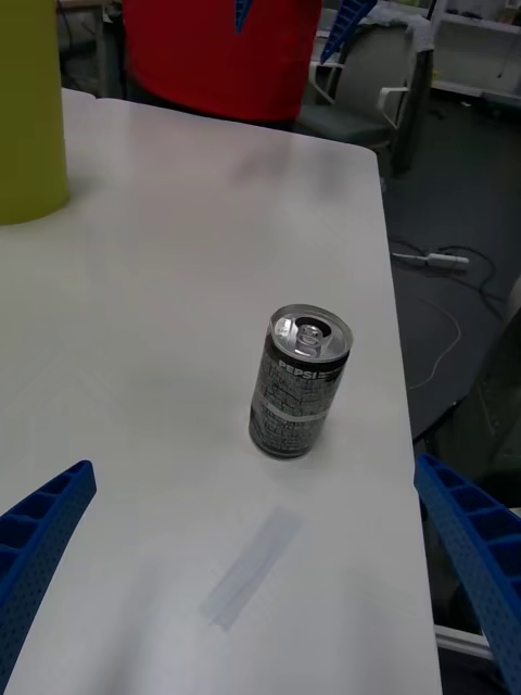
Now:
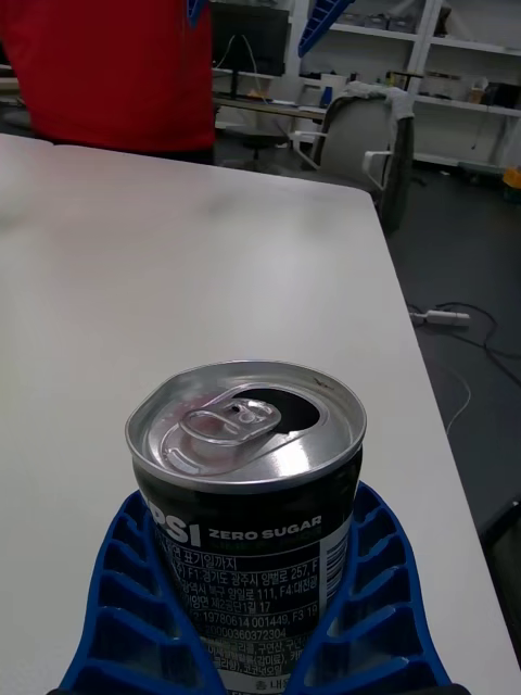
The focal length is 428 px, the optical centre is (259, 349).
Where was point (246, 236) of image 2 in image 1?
[270, 198]
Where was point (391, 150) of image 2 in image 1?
[407, 86]
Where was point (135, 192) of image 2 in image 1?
[176, 153]
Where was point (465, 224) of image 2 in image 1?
[478, 163]
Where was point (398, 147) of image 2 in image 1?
[416, 83]
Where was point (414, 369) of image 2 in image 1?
[386, 309]
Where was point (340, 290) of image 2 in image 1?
[341, 248]
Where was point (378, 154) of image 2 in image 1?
[394, 91]
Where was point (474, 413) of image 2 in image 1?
[461, 350]
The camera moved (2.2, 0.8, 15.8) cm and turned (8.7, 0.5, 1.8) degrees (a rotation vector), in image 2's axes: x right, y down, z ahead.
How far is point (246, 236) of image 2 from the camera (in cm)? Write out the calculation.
In image 1: (270, 198)
Lens distortion: small
Corrected for the turn = (270, 198) rotated by (-8.7, -0.5, -1.8) degrees = (262, 268)
Disparity in y = 268 − 236 = 32 px
Pixels from centre = 268 − 349 = -81 px
Depth = (focal length × move down − pixels from centre × move ahead) ÷ disparity = (428 × 0.8 − (-81) × 15.8) ÷ 32 = (342.4 − (-1279.8)) ÷ 32 = 1622.2 ÷ 32 = 50.7 cm
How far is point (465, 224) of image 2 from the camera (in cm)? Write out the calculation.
In image 1: (478, 163)
Lens distortion: small
Corrected for the turn = (478, 163) rotated by (-8.7, -0.5, -1.8) degrees = (457, 230)
Disparity in x = 457 − 465 = -8 px, too small to triangulate
Depth ≈ 363.2 cm
